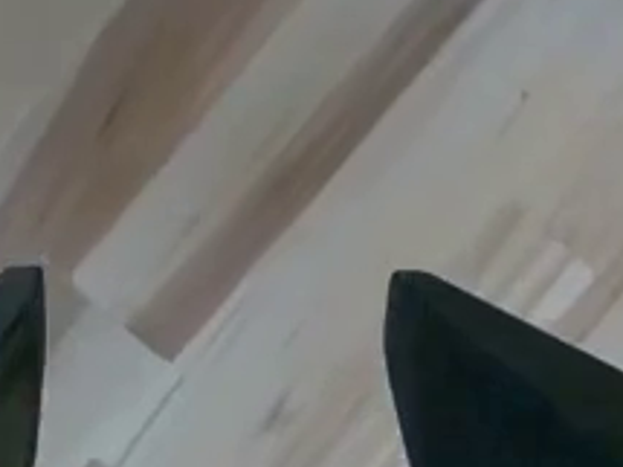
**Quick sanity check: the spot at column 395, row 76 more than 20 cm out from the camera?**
Yes.

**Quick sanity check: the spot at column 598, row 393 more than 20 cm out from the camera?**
No.

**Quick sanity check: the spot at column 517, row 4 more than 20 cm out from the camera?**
Yes.

